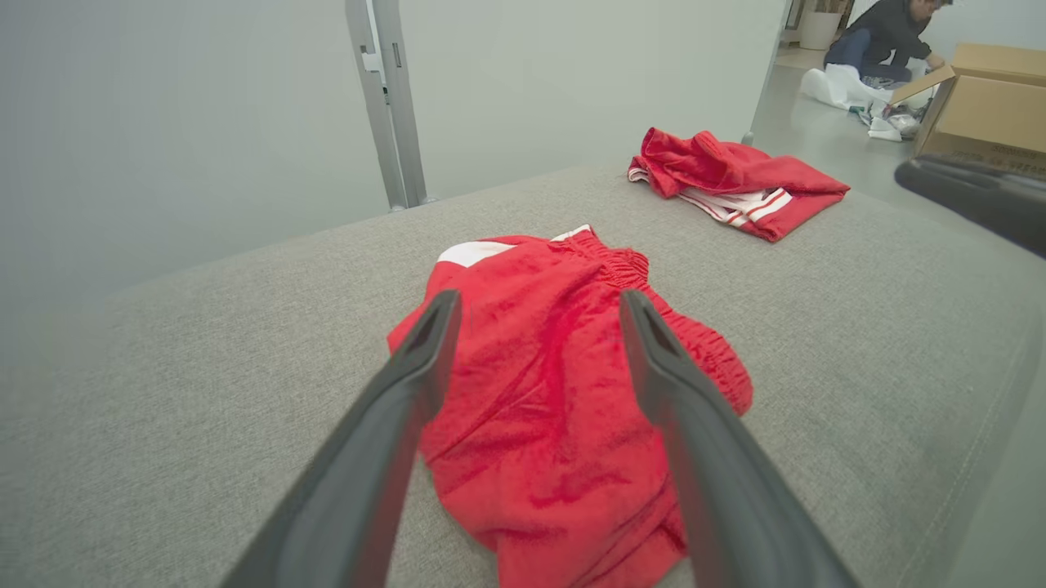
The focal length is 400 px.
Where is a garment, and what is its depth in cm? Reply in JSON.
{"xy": [757, 190], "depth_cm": 42.3}
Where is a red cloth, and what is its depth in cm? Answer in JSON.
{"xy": [543, 450], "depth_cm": 16.7}
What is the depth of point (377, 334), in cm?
26.9
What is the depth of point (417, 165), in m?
0.73
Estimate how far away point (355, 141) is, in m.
0.65
